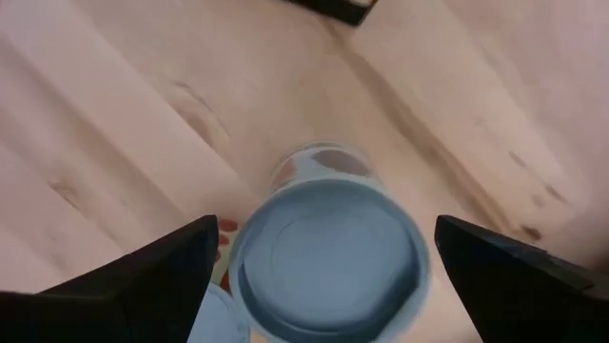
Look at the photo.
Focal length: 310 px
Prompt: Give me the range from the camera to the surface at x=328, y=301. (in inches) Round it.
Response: About 5 inches.

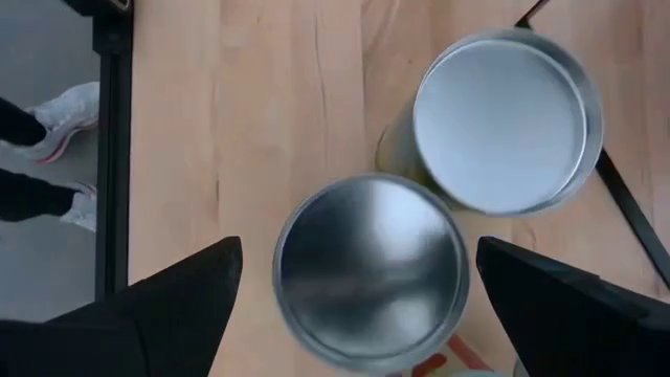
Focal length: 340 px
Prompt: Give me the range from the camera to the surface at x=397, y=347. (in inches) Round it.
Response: About 4 inches.

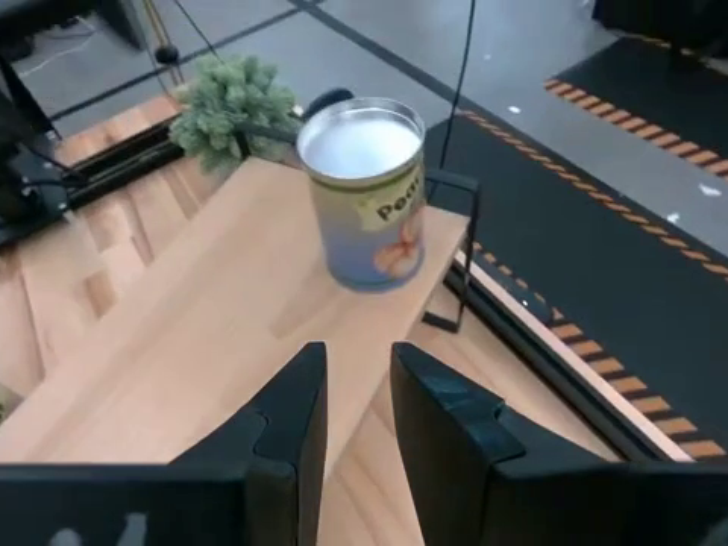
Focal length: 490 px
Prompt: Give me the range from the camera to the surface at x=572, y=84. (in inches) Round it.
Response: About 81 inches.

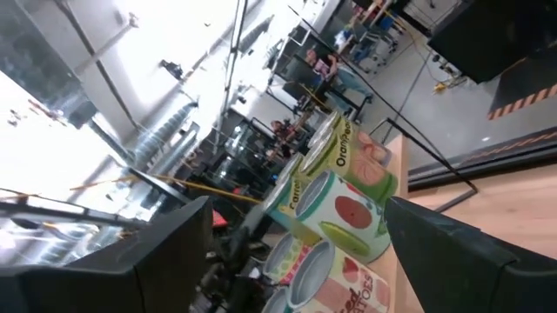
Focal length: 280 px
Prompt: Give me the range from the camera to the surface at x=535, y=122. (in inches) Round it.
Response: About 61 inches.

